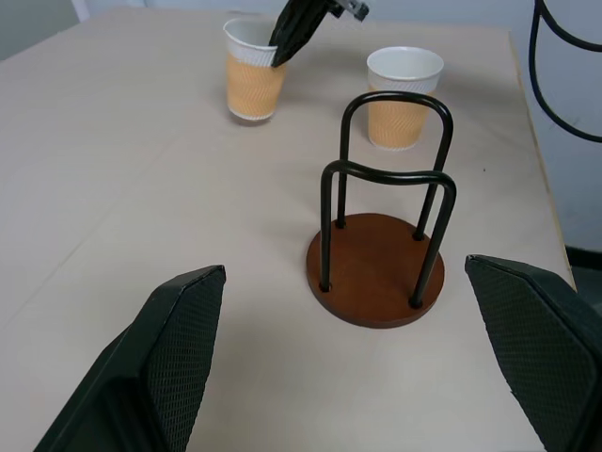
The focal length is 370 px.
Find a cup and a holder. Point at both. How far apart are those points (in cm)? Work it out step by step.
Cup: pixel (254, 82), depth: about 37.5 cm
Holder: pixel (383, 282), depth: about 26.3 cm
Difference across the image: about 21.4 cm
Depth difference = 37.5 - 26.3 = 11.2 cm
Total distance = sqrt(difference across the image^2 + depth difference^2) = sqrt(21.4^2 + 11.2^2) = 24.2 cm
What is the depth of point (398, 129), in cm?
36.7
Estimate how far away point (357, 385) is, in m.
0.223
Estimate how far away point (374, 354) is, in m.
0.237
